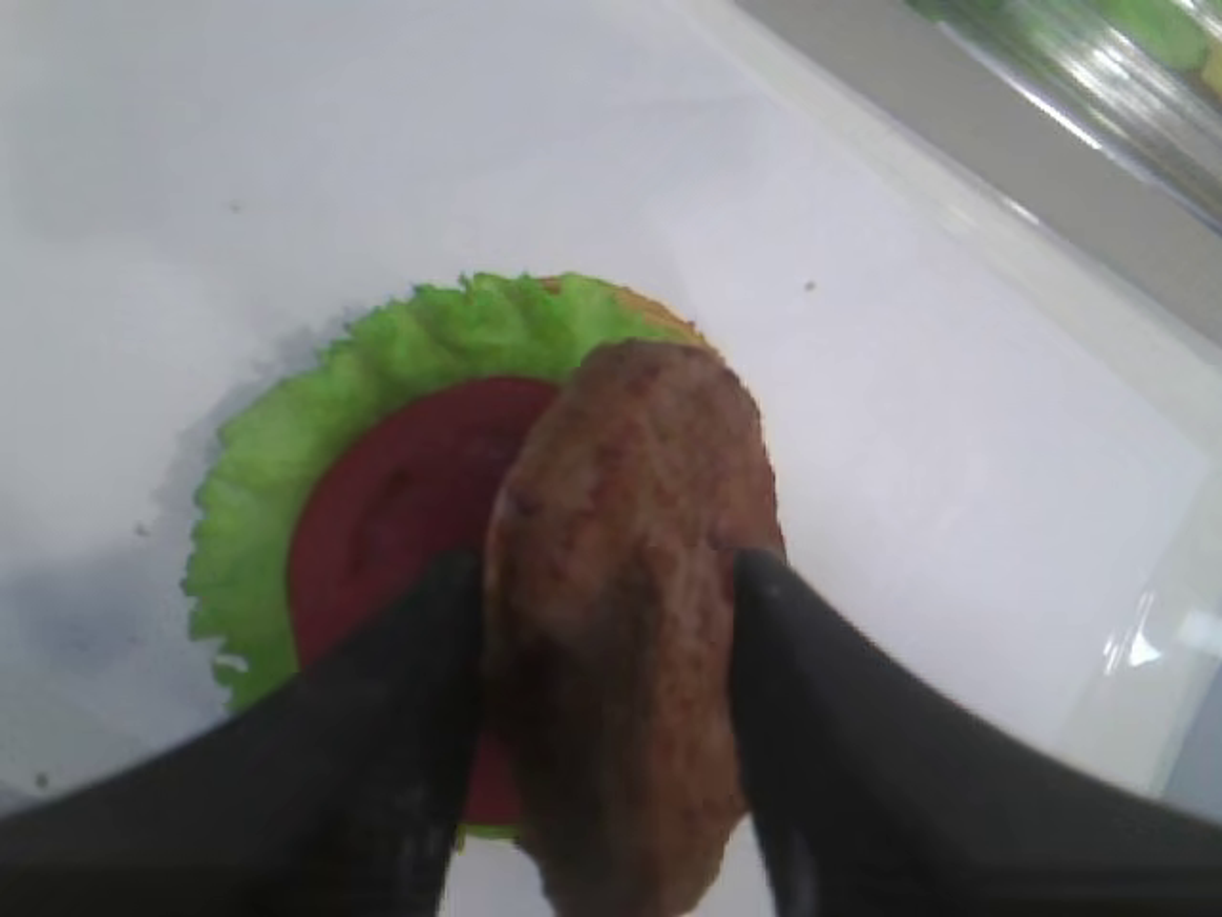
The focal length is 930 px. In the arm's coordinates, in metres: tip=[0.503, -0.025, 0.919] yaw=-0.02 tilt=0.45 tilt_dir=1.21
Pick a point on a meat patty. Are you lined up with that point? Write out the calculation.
Meat patty: pixel (621, 640)
Spot straight below the gripper: (613, 620)
Offset right in the picture ≈ -0.001 m
Offset up in the picture ≈ 0.000 m
Picture right, in the arm's axes = (cos(yaw), sin(yaw)) = (cos(-0.02), sin(-0.02)) = (1.000, -0.020)
Picture up, in the arm's axes = (-sin(yaw), cos(yaw)) = (0.020, 1.000)
Move = offset right × picture right + offset up × picture up = -0.001 × (1.000, -0.020) + 0.000 × (0.020, 1.000) = (-0.001, 0.000) m
Goal = tip + move = (0.503, -0.025) + (-0.001, 0.000) = (0.502, -0.025) m
Distance to move = √((-0.001)² + 0.000²) = 0.001 m
Lined up (within 0.02 m)? 0.001 < 0.02, so yes
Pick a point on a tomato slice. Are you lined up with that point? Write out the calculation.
Tomato slice: pixel (392, 518)
Spot straight below the gripper: (613, 620)
Offset right in the picture ≈ -0.032 m
Offset up in the picture ≈ 0.010 m
Picture right, in the arm's axes = (cos(yaw), sin(yaw)) = (cos(-0.02), sin(-0.02)) = (1.000, -0.020)
Picture up, in the arm's axes = (-sin(yaw), cos(yaw)) = (0.020, 1.000)
Move = offset right × picture right + offset up × picture up = -0.032 × (1.000, -0.020) + 0.010 × (0.020, 1.000) = (-0.032, 0.011) m
Goal = tip + move = (0.503, -0.025) + (-0.032, 0.011) = (0.471, -0.014) m
Distance to move = √((-0.032)² + 0.011²) = 0.034 m
Lined up (within 0.02 m)? 0.034 ≥ 0.02, so no
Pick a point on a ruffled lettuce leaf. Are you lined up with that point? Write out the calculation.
Ruffled lettuce leaf: pixel (316, 430)
Spot straight below the gripper: (613, 620)
Offset right in the picture ≈ -0.048 m
Offset up in the picture ≈ 0.027 m
Picture right, in the arm's axes = (cos(yaw), sin(yaw)) = (cos(-0.02), sin(-0.02)) = (1.000, -0.020)
Picture up, in the arm's axes = (-sin(yaw), cos(yaw)) = (0.020, 1.000)
Move = offset right × picture right + offset up × picture up = -0.048 × (1.000, -0.020) + 0.027 × (0.020, 1.000) = (-0.047, 0.028) m
Goal = tip + move = (0.503, -0.025) + (-0.047, 0.028) = (0.456, 0.003) m
Distance to move = √((-0.047)² + 0.028²) = 0.055 m
Lined up (within 0.02 m)? 0.055 ≥ 0.02, so no
